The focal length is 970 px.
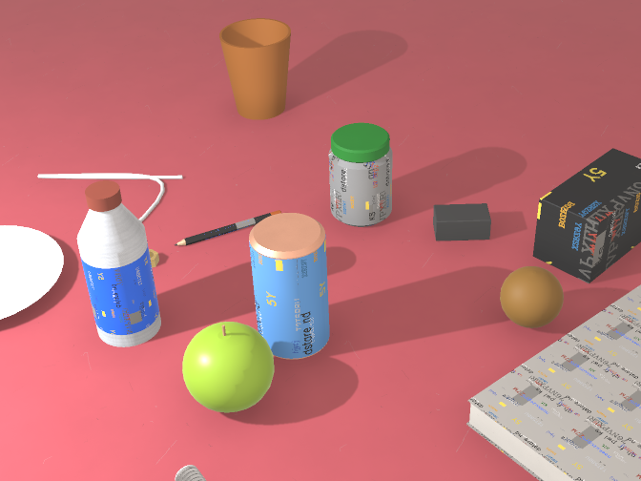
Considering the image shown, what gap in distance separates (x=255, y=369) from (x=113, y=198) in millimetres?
192

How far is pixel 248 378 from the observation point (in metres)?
0.787

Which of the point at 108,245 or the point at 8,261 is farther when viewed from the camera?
the point at 8,261

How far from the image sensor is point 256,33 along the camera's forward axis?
4.102 feet

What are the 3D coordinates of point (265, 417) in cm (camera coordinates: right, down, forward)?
(-4.7, 15.0, 82.0)

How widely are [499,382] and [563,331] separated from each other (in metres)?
0.121

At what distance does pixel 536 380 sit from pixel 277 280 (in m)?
0.231

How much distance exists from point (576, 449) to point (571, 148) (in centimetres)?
50.3

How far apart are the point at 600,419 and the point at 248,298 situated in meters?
0.354

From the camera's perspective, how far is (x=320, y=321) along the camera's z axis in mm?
860

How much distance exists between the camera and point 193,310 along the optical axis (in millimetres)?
939

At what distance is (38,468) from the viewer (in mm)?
783

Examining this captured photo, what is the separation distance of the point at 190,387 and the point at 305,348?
11.8cm

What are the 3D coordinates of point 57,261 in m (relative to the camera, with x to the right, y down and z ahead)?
(-0.270, 0.022, 0.986)

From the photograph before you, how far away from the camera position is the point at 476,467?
0.769m

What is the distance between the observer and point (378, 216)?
1032 mm

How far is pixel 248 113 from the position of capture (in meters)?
1.241

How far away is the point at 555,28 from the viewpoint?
1.435 metres

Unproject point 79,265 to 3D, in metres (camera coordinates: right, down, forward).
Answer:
(-0.252, 0.026, 1.004)
